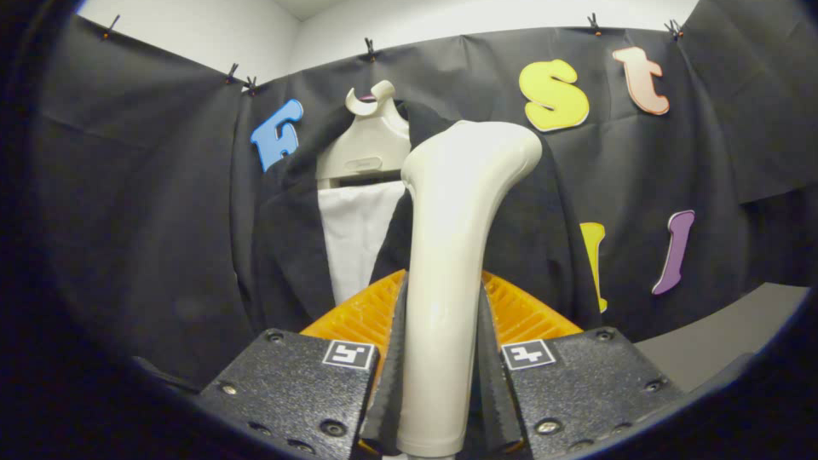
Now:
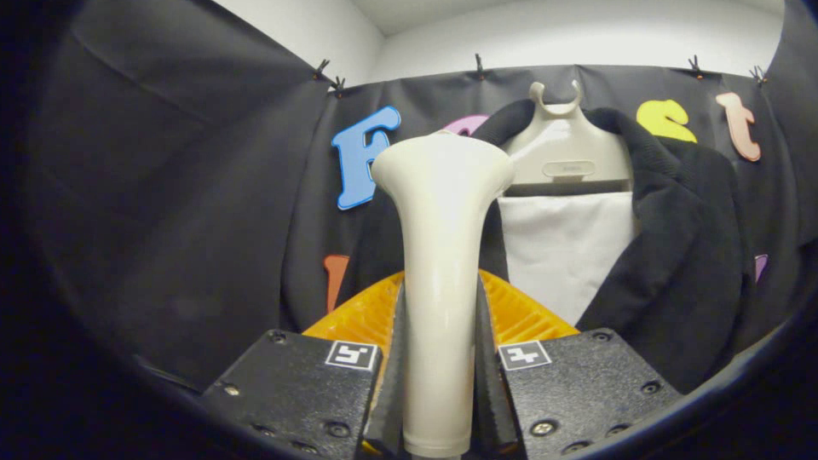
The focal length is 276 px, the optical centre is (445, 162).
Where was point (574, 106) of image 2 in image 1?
[380, 103]
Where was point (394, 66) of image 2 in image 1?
[307, 52]
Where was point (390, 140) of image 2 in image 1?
[297, 130]
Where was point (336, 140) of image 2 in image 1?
[253, 137]
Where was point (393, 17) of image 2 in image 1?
[305, 2]
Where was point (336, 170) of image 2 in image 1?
[258, 165]
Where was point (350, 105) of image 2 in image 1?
[262, 102]
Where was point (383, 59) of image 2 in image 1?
[298, 45]
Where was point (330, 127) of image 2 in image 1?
[247, 125]
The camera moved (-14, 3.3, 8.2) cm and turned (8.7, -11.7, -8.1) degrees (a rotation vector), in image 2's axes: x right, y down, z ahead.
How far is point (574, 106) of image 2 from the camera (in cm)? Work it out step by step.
Same point in image 1: (380, 103)
Lens distortion: too large to triangulate
Estimated depth ≈ 26.2 cm
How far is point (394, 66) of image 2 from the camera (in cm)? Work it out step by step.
Same point in image 1: (307, 52)
Lens distortion: too large to triangulate
Estimated depth ≈ 166.3 cm
